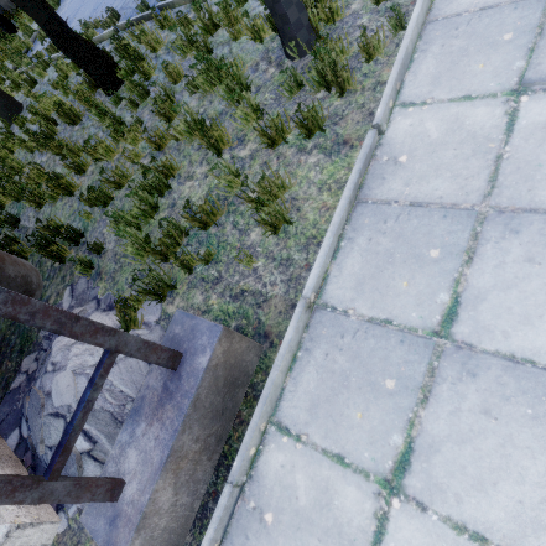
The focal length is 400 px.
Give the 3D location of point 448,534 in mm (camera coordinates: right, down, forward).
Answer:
(971, 1454, 2272)

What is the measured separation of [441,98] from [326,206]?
4.30 ft

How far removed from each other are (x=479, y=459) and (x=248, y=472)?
159 centimetres

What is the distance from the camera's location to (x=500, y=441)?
233 centimetres

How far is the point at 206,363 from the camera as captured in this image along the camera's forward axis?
2.89m

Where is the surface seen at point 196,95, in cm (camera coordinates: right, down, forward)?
(-116, -263, 582)

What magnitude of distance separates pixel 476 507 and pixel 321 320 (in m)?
1.52

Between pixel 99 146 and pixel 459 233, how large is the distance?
5.61 metres

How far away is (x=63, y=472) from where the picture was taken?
11.9 feet

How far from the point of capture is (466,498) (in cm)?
230

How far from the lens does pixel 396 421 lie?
2.64 m

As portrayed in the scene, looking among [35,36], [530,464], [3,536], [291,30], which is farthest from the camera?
[35,36]

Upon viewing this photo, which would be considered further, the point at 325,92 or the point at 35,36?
the point at 35,36

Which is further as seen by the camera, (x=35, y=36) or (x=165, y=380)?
(x=35, y=36)

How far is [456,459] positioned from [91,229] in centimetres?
553

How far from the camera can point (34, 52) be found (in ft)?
42.4

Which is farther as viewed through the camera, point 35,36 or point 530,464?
point 35,36

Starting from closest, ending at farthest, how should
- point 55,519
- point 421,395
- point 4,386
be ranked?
point 421,395 < point 55,519 < point 4,386

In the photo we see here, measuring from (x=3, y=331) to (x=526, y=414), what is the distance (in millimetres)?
6951

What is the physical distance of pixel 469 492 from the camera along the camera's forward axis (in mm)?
2302

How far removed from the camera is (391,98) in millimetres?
3671

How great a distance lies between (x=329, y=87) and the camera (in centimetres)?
424

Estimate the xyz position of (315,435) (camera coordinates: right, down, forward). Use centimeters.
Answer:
(29, 117, 288)
